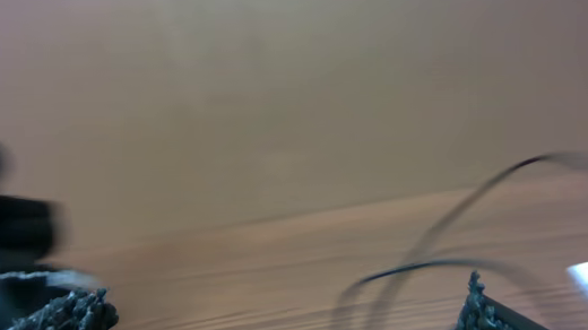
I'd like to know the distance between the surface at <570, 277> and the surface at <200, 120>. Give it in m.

~0.564 m

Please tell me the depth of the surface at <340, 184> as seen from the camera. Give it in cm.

~64.1 cm

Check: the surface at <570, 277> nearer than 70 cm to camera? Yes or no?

yes

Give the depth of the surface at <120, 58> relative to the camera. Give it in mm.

~652 mm

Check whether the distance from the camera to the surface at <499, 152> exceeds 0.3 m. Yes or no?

yes

